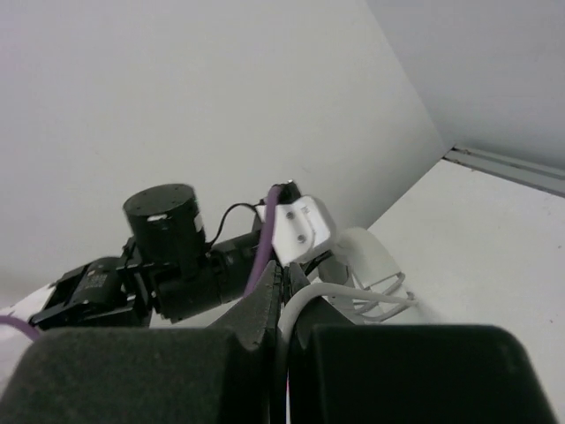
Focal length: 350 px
(1) I'd like to know the distance between the point at x=33, y=182 and the point at x=463, y=70. Measure in centimeters. Just the number.
Solution: 76.7
(2) please estimate depth for the point at x=84, y=232
Measure in centimeters. Just the number.
Solution: 66.0
(3) What is the depth value of the point at x=2, y=207? Measure in centimeters. Just the number.
Solution: 59.7
(4) Distance of the point at x=463, y=70 from the lens? Measure in centimeters. Just the number.
Solution: 58.9
(5) At what distance from the camera does the point at x=247, y=278 appear? Measure in centimeters. Just the number.
Solution: 30.8
(6) Estimate depth: the point at x=33, y=182. Measure in centimeters. Just the number.
Solution: 59.8
(7) Is the point at x=282, y=256 less than 45 centimetres out from the lens?
Solution: yes
